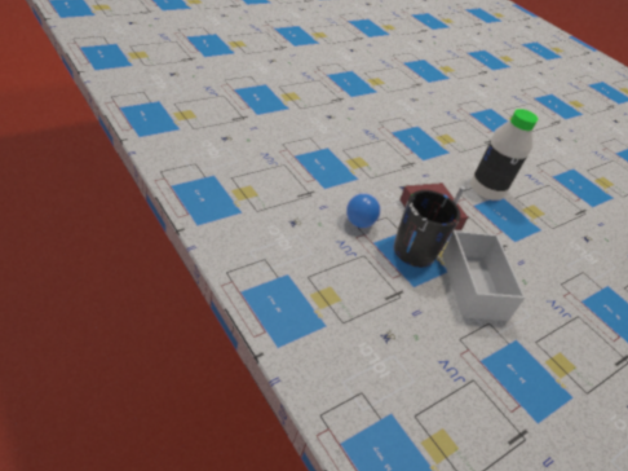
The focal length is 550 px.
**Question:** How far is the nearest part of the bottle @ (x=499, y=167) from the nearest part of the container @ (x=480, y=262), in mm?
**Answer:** 118

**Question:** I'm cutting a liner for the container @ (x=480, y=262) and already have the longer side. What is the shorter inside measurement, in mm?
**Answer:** 48

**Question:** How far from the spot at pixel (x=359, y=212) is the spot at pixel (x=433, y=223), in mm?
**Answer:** 88

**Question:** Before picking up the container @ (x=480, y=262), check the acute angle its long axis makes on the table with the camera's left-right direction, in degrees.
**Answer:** 86

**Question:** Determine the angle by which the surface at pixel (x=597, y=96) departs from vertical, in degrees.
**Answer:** 90

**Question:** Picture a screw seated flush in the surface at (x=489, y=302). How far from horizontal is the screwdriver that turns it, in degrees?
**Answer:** 1

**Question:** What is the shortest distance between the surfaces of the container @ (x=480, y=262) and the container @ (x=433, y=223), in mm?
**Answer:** 5

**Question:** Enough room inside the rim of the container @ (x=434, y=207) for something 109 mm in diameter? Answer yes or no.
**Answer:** no

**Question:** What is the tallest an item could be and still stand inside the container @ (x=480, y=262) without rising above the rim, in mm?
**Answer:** 37

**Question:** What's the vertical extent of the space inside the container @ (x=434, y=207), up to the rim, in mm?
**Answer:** 66

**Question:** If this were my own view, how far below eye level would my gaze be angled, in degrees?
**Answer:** 43

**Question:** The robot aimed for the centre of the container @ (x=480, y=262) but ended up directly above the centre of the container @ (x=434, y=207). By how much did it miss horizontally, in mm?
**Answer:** 74

